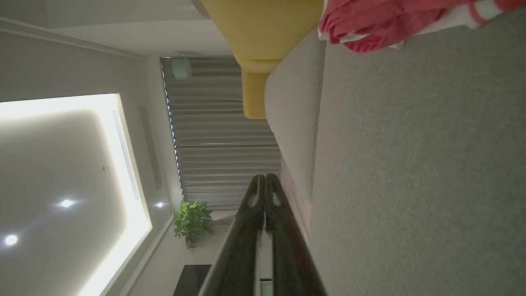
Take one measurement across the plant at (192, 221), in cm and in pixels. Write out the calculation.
Physical size ≈ 69.8 cm
Edge pixels: (191, 204), (194, 247)
Apparent size = √((194 − 191)² + (247 − 204)²) = 43 px
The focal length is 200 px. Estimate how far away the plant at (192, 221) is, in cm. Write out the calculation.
Depth = focal length × physical size ÷ apparent size = 200 × 69.8 ÷ 43 = 324.7 cm
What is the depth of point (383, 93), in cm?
18.6
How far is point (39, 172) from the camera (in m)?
1.710
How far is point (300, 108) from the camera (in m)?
0.625
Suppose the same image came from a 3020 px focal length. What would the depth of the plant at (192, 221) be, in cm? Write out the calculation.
Depth = focal length × physical size ÷ apparent size = 3020 × 69.8 ÷ 43 = 4902.2 cm
